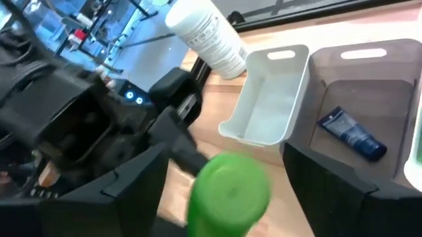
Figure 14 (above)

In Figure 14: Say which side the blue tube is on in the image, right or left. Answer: right
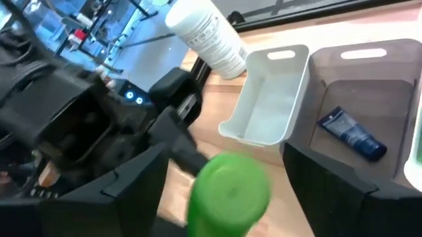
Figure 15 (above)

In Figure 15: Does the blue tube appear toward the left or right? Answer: right
